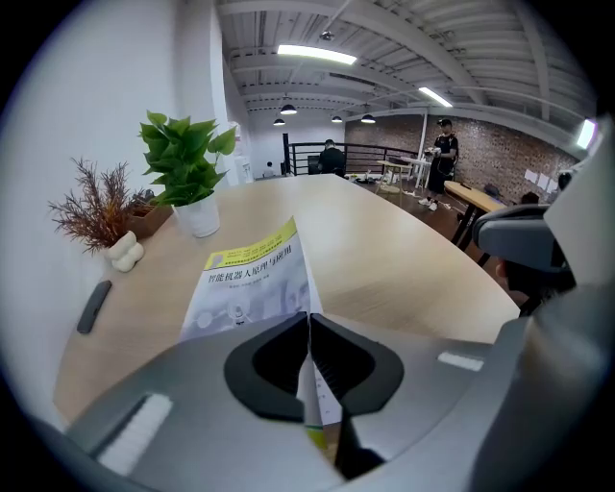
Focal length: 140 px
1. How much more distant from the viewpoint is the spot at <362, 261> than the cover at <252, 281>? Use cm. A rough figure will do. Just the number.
4
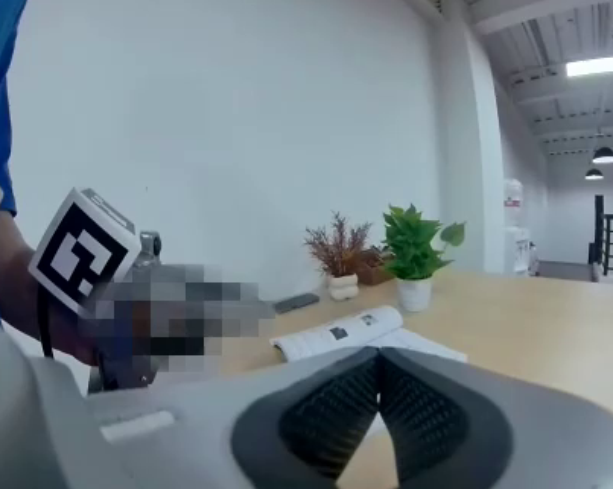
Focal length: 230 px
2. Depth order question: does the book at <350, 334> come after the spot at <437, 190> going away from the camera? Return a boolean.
False
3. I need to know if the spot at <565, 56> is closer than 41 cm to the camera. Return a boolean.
False
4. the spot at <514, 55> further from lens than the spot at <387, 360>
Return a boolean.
True
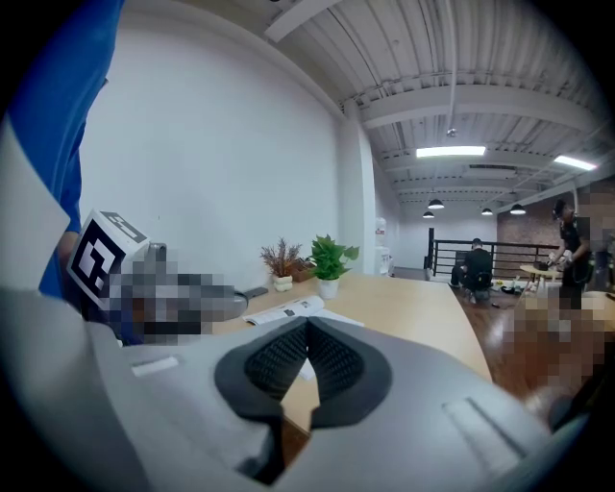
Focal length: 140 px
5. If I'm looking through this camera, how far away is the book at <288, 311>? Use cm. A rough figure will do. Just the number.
44
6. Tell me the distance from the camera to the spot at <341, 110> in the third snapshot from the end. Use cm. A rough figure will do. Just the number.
429
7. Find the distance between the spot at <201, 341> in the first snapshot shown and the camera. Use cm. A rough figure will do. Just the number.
13
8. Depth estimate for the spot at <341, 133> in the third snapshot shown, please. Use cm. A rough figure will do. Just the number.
153
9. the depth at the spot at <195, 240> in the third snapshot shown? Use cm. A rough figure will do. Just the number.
56
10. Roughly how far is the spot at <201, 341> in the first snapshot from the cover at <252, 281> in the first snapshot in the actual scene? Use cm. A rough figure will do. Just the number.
10
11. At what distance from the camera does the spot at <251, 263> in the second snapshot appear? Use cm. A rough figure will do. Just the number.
79
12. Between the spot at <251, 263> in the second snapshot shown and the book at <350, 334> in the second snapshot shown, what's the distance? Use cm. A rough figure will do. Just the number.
46
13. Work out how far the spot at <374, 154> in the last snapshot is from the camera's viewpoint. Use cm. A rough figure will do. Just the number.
265
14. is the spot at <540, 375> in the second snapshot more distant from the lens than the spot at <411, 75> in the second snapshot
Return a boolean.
False
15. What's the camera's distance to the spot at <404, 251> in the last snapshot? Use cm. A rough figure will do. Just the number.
456
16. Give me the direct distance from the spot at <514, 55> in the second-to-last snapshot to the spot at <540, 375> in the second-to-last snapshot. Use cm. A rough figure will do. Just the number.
329
